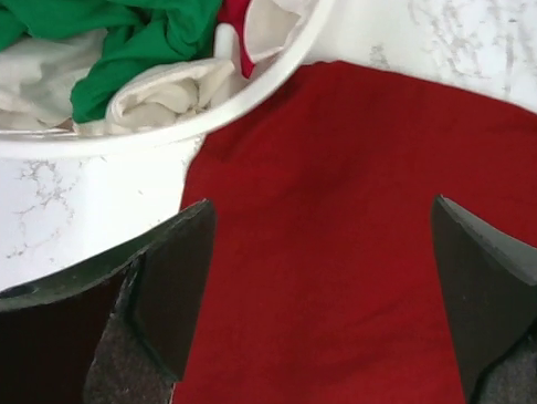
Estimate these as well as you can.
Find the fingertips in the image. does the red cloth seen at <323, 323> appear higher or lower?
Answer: Lower
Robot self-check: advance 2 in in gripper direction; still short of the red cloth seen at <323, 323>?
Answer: Yes
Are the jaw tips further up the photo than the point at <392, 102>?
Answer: No
